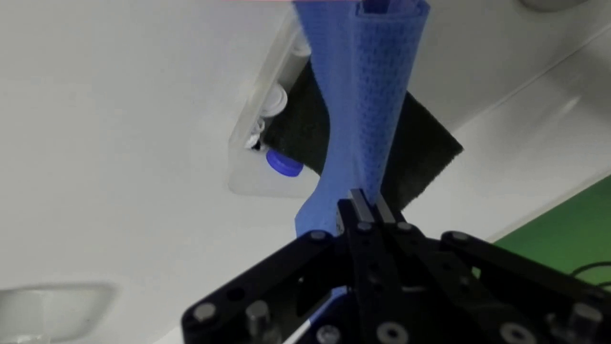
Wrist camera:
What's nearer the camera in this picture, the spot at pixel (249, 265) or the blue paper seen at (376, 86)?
The blue paper seen at (376, 86) is closest.
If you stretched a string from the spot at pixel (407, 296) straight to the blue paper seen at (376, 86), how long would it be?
It comes to 8.8 centimetres.
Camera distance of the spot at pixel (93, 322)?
Looks like 49.0 centimetres.
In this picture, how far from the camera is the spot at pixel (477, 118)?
I'd estimate 43.9 centimetres.
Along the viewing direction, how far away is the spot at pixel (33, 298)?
Around 39.7 centimetres.
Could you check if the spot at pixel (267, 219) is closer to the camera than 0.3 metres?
Nope.
